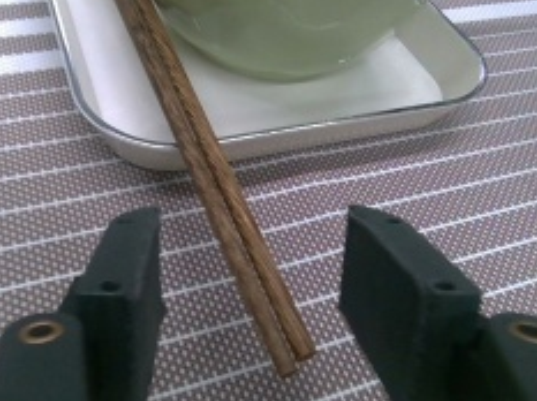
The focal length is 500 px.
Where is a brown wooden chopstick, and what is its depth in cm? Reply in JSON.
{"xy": [266, 296], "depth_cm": 11.5}
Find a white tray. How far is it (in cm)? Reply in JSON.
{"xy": [418, 74], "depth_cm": 20.2}
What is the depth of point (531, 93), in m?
0.210
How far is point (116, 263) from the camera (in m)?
0.082
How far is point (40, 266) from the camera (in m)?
0.138
